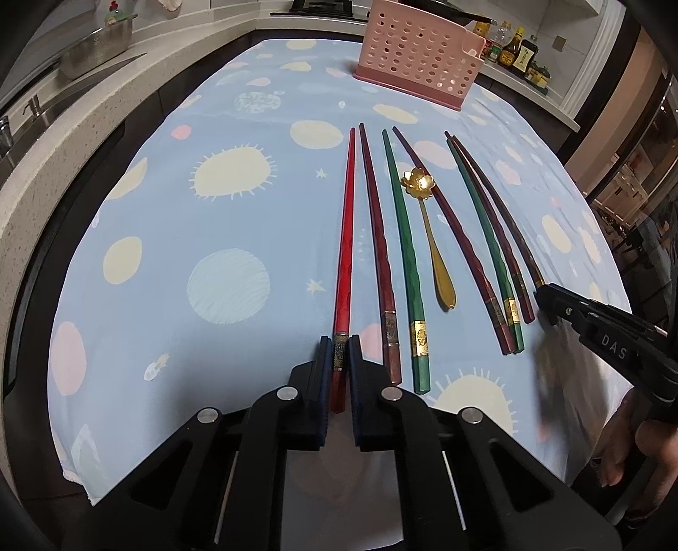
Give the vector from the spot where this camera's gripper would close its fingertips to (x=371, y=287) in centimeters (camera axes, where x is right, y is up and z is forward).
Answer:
(1.9, 2.8, 1.7)

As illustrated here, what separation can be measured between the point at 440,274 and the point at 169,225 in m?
0.181

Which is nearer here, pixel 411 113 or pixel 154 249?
pixel 154 249

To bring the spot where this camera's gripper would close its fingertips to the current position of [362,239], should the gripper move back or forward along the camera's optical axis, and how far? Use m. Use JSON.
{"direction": "forward", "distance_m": 0.032}

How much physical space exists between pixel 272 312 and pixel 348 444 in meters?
0.077

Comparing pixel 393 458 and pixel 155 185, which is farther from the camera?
pixel 155 185

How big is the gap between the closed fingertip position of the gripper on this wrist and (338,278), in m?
0.037

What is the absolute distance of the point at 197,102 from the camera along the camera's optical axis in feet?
0.719

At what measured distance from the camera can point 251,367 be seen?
11.5cm

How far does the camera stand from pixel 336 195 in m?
0.178

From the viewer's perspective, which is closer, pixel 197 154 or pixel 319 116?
pixel 197 154

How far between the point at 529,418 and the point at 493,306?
0.084 m

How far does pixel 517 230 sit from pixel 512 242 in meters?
0.022

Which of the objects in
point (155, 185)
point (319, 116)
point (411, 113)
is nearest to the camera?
point (155, 185)

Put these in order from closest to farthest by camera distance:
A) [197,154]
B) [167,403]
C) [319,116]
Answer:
[167,403]
[197,154]
[319,116]

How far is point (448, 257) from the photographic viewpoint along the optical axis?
16.8 cm

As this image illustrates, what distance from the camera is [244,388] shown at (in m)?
0.110

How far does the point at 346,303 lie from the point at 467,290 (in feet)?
0.274

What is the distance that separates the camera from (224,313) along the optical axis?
12.5 centimetres

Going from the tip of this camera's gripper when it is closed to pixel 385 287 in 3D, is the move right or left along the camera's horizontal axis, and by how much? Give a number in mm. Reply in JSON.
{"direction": "right", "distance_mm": 27}

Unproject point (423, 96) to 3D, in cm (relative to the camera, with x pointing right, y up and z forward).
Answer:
(12.9, 27.5, 31.9)

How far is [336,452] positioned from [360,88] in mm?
390

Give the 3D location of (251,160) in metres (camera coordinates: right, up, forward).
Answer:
(-0.070, 0.090, 0.183)

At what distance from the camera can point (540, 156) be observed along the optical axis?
333 millimetres

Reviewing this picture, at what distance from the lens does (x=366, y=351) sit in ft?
0.423

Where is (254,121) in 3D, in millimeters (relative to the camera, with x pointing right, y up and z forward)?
(-82, 148, 210)

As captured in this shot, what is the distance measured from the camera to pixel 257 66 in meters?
0.298
